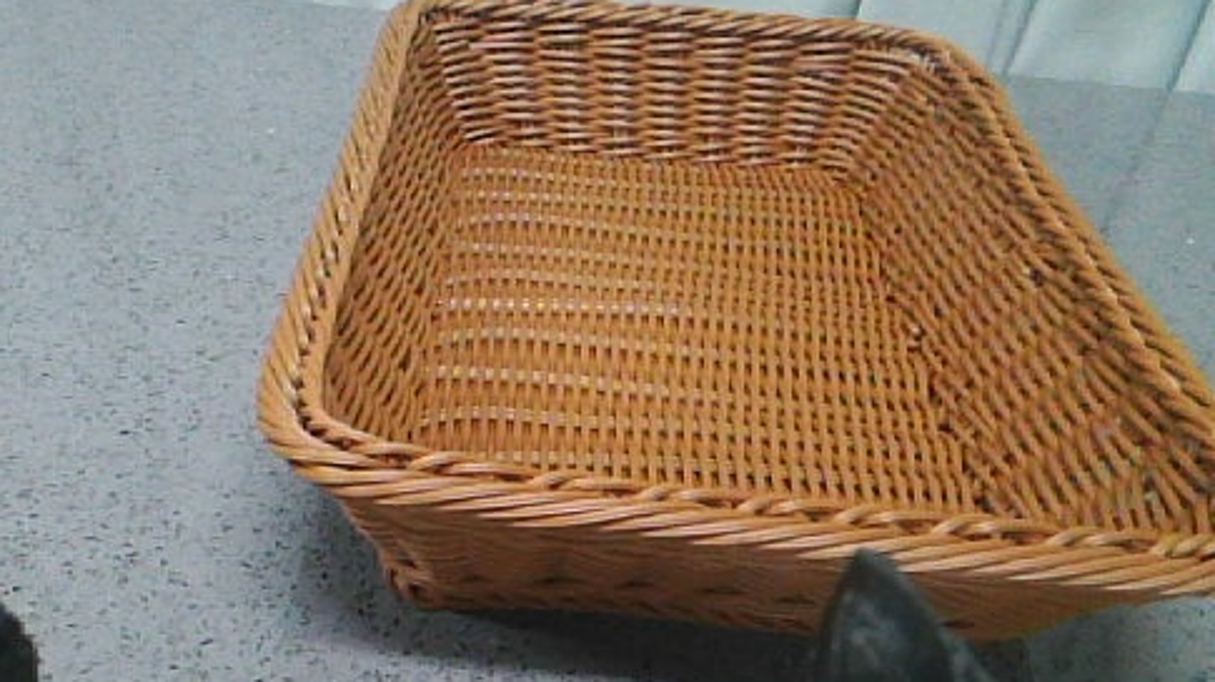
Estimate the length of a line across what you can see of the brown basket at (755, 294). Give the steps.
Physical size ~ 24.6 cm
Opposite edges: (290, 289), (1180, 344)
Size in the image = sqrt((1180 - 290)**2 + (344 - 289)**2) = 892 px
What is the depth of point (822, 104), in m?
0.540
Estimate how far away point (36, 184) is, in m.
0.507
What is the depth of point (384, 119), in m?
0.427
